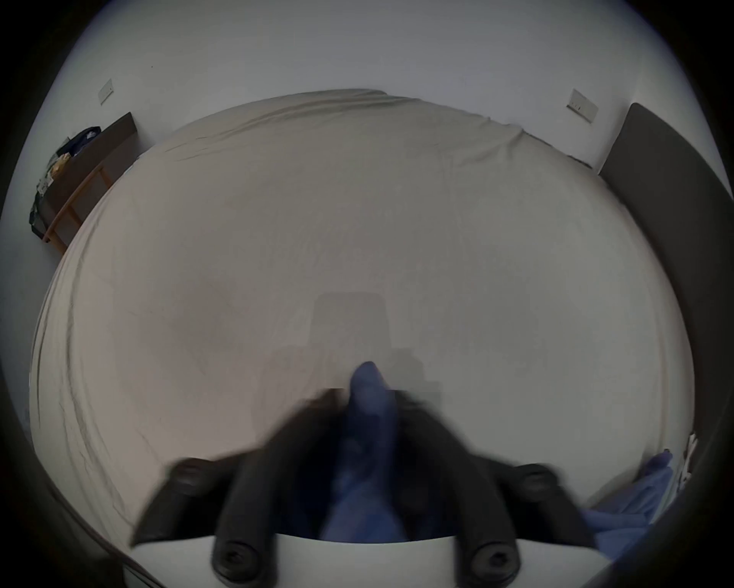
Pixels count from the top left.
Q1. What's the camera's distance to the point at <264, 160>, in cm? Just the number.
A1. 25.3

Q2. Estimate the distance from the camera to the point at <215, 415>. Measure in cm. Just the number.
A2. 10.2

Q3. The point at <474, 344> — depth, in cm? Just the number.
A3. 13.5

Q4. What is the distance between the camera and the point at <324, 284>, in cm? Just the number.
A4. 15.3

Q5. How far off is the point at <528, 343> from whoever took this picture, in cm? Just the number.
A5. 13.5

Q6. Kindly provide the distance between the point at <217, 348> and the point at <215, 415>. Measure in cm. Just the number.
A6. 4.6

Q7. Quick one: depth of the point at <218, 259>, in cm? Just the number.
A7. 16.1

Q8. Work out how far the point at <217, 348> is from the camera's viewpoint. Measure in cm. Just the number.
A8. 12.4

